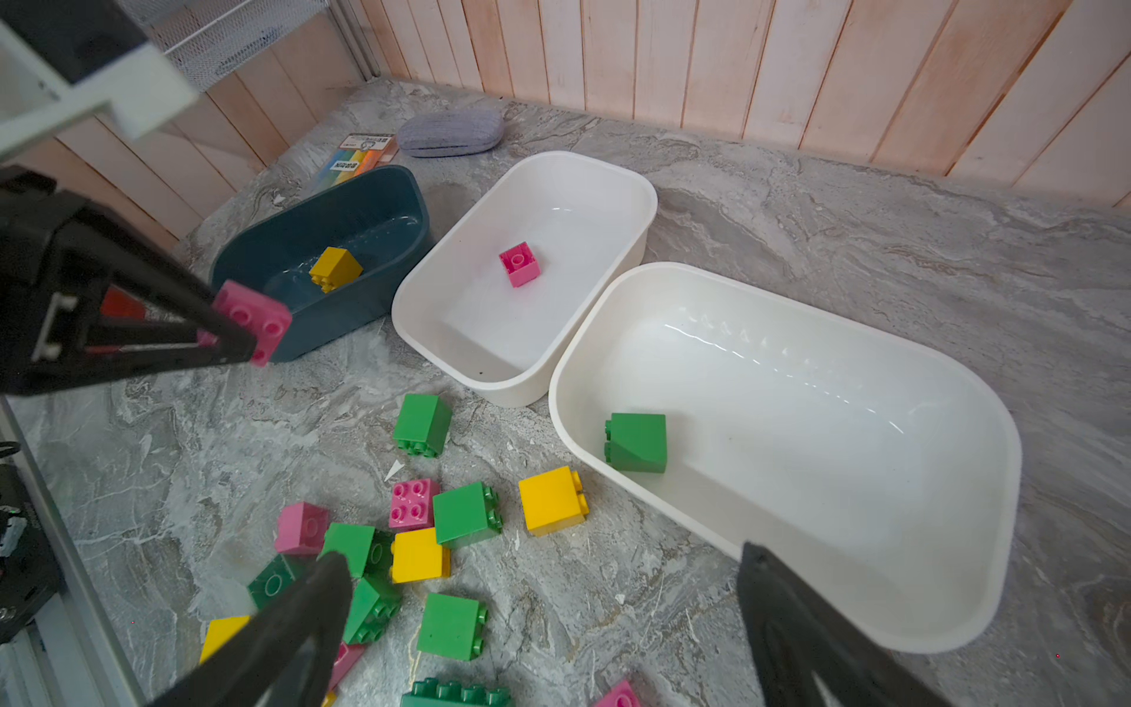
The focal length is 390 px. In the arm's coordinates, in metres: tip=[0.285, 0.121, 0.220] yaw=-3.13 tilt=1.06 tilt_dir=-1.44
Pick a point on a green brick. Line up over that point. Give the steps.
Green brick: at (637, 441)
Where the gripper would land: (597, 603)
Error right in the picture: about 0.038 m
Error up in the picture: about 0.090 m
Picture right, in the arm's axes = (cos(yaw), sin(yaw)) = (cos(-3.13), sin(-3.13)) = (-1.000, -0.012)
Picture up, in the arm's axes = (-sin(yaw), cos(yaw)) = (0.012, -1.000)
Move = error right * picture right + error up * picture up = 0.038 * (-1.000, -0.012) + 0.090 * (0.012, -1.000) = (-0.037, -0.090) m
Goal = tip + move = (0.285, 0.121) + (-0.037, -0.090) = (0.248, 0.031) m
Length of the move = sqrt((-0.037)^2 + (-0.090)^2) = 0.097 m
Lined up before moving (within 0.02 m)? 0.097 >= 0.02, so no
